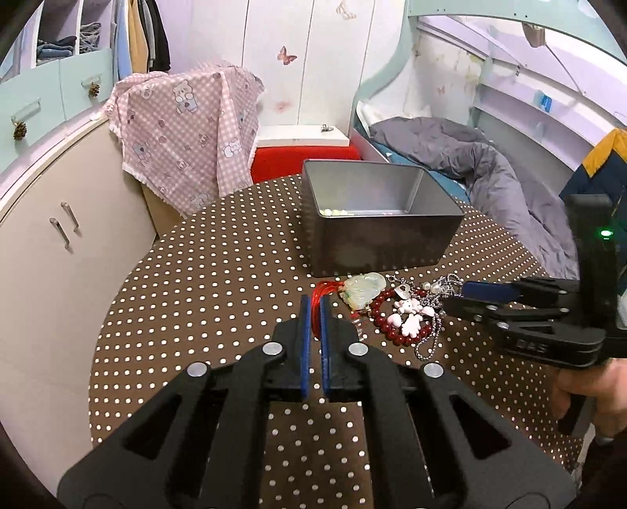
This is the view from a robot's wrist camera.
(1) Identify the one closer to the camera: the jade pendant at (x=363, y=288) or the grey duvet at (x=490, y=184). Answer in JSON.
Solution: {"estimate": "jade pendant"}
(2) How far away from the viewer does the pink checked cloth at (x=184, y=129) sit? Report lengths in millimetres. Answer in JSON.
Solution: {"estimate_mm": 732}
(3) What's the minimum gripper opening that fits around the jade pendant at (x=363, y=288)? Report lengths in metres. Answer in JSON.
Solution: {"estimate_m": 0.026}
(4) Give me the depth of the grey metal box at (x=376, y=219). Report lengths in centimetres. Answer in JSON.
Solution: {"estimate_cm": 17.6}
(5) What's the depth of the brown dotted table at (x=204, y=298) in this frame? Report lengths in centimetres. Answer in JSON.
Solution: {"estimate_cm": 18.5}
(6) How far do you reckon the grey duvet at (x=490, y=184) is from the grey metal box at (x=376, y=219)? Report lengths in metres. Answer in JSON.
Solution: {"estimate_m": 0.916}
